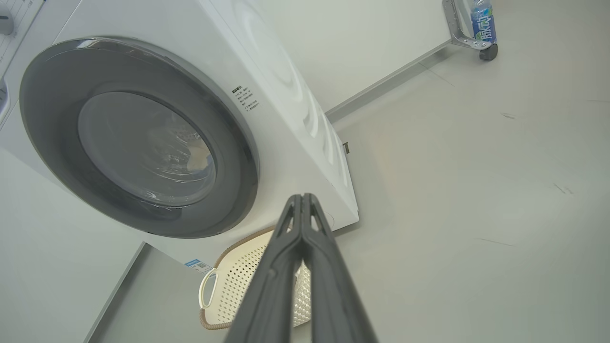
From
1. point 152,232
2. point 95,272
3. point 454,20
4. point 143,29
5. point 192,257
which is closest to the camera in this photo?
point 143,29

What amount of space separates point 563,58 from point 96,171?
51.43 inches

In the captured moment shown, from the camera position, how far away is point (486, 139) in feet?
2.036

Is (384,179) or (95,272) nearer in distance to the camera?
(384,179)

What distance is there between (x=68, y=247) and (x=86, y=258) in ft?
0.308

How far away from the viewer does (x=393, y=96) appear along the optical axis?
3.421 ft

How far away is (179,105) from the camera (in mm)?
400

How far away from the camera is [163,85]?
37.5 centimetres

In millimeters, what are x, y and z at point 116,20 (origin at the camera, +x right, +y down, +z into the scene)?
(-284, -228, 340)

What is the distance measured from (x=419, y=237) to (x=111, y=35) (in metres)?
0.700

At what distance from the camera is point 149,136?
22.82 inches

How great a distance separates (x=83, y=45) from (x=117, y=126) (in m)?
0.230

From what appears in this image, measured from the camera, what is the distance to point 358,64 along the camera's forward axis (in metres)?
1.006

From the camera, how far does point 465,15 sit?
896 mm

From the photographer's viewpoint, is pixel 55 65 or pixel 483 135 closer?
pixel 55 65

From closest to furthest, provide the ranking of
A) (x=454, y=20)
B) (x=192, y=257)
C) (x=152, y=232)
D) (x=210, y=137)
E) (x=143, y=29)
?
1. (x=143, y=29)
2. (x=210, y=137)
3. (x=152, y=232)
4. (x=192, y=257)
5. (x=454, y=20)

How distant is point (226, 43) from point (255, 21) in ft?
0.804

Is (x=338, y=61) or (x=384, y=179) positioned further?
(x=338, y=61)

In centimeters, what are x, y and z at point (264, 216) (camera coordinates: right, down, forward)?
(-10.6, 12.0, 62.2)

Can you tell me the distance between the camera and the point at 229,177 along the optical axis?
1.639ft

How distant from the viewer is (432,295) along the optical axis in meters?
0.445

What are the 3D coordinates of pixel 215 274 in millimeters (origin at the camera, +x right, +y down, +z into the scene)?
(-248, 287, 647)

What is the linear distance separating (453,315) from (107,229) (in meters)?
1.546
